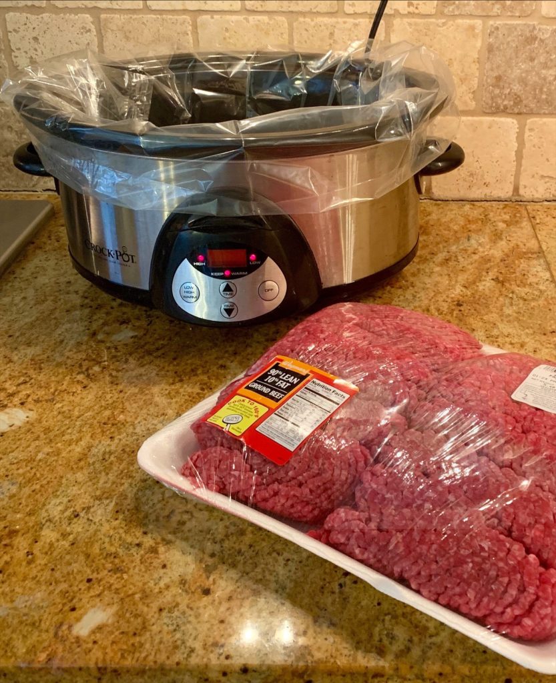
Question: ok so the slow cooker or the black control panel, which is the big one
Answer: slow cooker

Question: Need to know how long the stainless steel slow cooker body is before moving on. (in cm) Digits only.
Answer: 32.2

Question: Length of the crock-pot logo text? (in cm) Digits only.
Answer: 5.1

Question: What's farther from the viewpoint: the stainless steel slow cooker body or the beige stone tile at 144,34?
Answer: beige stone tile

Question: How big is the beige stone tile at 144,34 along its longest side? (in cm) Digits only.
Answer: 10.8

